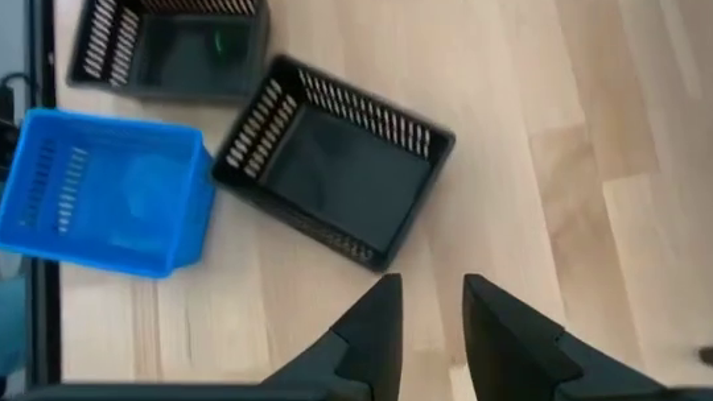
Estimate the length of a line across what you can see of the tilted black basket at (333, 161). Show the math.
True size ≈ 11.5 cm
Edges: (294, 228), (366, 92)
Size in the image = √((366 - 294)² + (228 - 92)²) = 154 px
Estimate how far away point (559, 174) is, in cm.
34.0
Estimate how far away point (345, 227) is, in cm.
35.3
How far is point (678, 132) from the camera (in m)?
0.34
